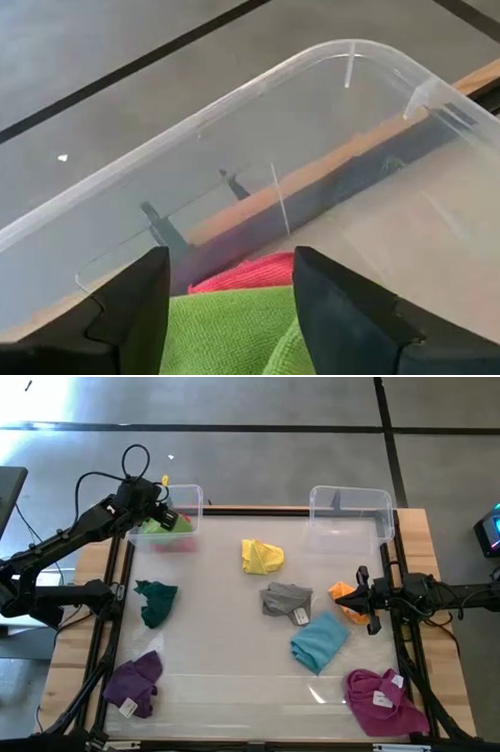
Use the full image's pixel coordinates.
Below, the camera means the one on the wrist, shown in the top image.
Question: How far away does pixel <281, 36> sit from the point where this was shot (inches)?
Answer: 68.3

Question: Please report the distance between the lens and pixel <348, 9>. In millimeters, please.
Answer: 1765

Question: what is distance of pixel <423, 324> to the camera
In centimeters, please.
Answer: 6.9

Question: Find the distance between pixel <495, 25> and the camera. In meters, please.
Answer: 1.623

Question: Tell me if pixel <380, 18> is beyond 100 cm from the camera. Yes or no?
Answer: Yes.

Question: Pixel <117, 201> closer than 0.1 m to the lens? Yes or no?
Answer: No.

